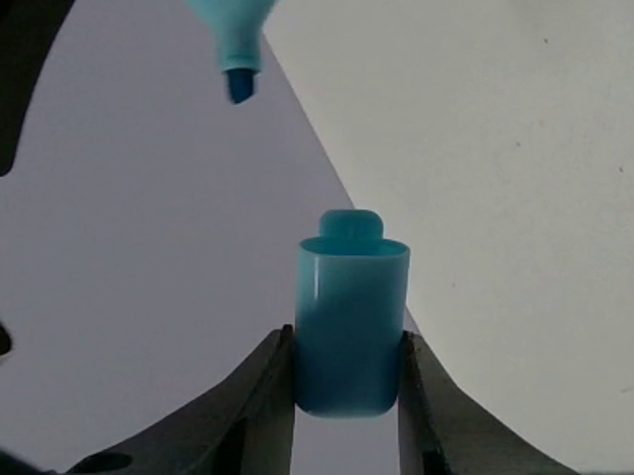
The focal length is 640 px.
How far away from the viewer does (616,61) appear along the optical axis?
12.29 inches

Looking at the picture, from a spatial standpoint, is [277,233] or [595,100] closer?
[595,100]

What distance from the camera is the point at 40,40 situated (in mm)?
147

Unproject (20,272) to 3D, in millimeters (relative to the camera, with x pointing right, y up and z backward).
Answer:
(-300, -37, -678)

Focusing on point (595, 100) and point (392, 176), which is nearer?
point (595, 100)

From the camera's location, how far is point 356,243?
133 mm

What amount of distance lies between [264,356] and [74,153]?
25.94 inches

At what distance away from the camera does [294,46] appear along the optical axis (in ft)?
2.365

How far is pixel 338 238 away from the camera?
13.5 centimetres

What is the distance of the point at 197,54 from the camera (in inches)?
30.76

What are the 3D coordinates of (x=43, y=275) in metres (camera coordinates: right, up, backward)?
(-0.279, -0.040, -0.681)

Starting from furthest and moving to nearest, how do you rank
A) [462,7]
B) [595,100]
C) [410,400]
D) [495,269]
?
[495,269] → [462,7] → [595,100] → [410,400]

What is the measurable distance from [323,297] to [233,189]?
0.619m

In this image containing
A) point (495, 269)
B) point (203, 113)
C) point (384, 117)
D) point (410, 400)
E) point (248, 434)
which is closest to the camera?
point (248, 434)

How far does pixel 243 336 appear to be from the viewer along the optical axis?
69.3cm

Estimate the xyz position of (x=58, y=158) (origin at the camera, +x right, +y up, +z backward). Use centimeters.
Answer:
(-27.6, 8.4, -72.0)

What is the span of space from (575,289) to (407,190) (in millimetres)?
218

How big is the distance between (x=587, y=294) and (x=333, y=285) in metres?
0.329

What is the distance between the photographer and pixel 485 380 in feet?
2.005

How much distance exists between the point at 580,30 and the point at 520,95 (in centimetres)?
7.1

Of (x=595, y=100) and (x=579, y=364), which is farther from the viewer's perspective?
(x=579, y=364)

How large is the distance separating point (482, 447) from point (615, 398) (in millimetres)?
399

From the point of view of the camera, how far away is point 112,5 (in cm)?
78.2
